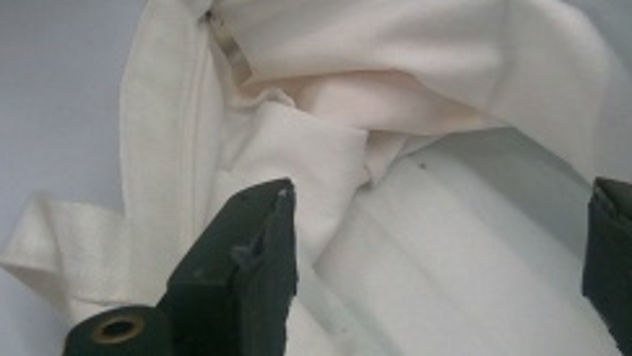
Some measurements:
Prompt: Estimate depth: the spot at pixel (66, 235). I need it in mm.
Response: 149 mm

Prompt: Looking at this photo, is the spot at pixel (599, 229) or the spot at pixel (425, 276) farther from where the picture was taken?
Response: The spot at pixel (425, 276)

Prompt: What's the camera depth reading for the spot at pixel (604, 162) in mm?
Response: 200 mm

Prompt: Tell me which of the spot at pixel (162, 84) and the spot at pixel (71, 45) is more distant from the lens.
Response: The spot at pixel (71, 45)

